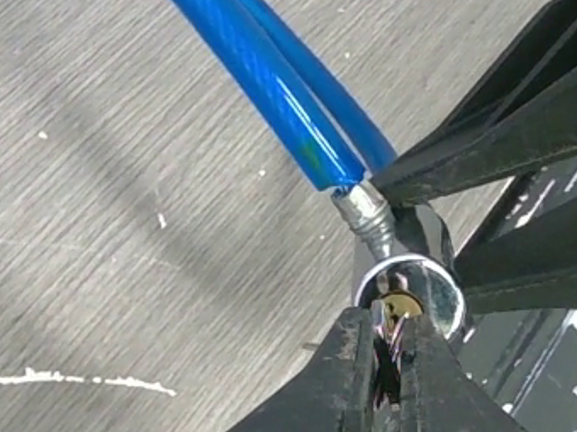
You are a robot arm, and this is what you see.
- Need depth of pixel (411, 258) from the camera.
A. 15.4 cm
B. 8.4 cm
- A. 15.4 cm
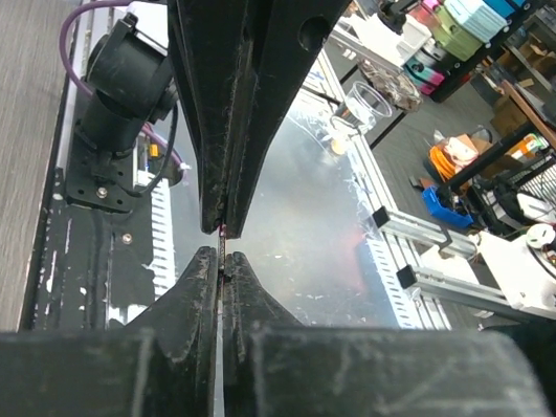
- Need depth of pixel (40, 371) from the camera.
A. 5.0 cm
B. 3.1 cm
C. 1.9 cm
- B. 3.1 cm
